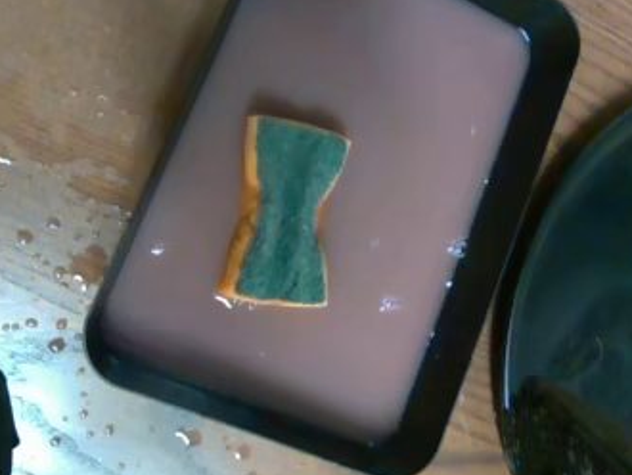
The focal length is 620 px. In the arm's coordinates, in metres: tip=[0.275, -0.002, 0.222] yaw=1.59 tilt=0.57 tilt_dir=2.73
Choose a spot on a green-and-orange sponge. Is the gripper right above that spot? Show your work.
Green-and-orange sponge: at (286, 213)
Spot straight below the gripper: (139, 276)
Error right in the image ≈ 0.070 m
Error up in the image ≈ 0.033 m
Image right, in the arm's axes = (cos(yaw), sin(yaw)) = (cos(1.59), sin(1.59)) = (-0.019, 1.000)
Image up, in the arm's axes = (-sin(yaw), cos(yaw)) = (-1.000, -0.019)
Move = error right × image right + error up × image up = 0.070 × (-0.019, 1.000) + 0.033 × (-1.000, -0.019) = (-0.034, 0.069) m
Goal = tip + move = (0.275, -0.002) + (-0.034, 0.069) = (0.241, 0.067) m
Length of the move = √((-0.034)² + 0.069²) = 0.077 m
Lined up (within 0.02 m)? 0.077 ≥ 0.02, so no
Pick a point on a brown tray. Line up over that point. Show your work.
Brown tray: at (516, 31)
Spot straight below the gripper: (139, 276)
Error right in the image ≈ 0.218 m
Error up in the image ≈ 0.142 m
Image right, in the arm's axes = (cos(yaw), sin(yaw)) = (cos(1.59), sin(1.59)) = (-0.019, 1.000)
Image up, in the arm's axes = (-sin(yaw), cos(yaw)) = (-1.000, -0.019)
Move = error right × image right + error up × image up = 0.218 × (-0.019, 1.000) + 0.142 × (-1.000, -0.019) = (-0.146, 0.215) m
Goal = tip + move = (0.275, -0.002) + (-0.146, 0.215) = (0.129, 0.213) m
Length of the move = √((-0.146)² + 0.215²) = 0.260 m
Already lined up (within 0.02 m)? 0.260 ≥ 0.02, so no
